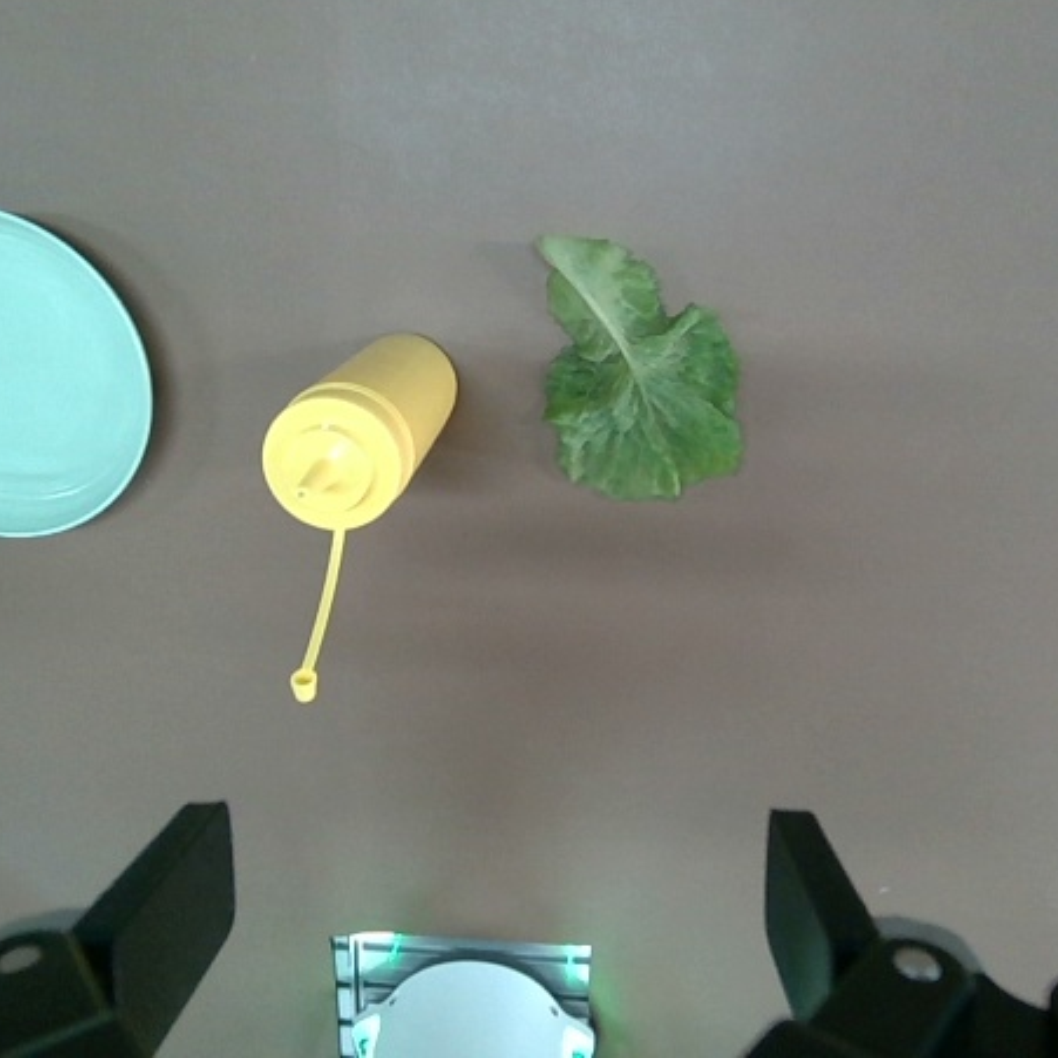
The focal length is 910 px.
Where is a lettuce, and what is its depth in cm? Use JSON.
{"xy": [634, 378], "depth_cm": 53.0}
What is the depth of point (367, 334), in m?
0.54
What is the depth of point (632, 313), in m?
0.52
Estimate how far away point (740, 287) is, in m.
0.53
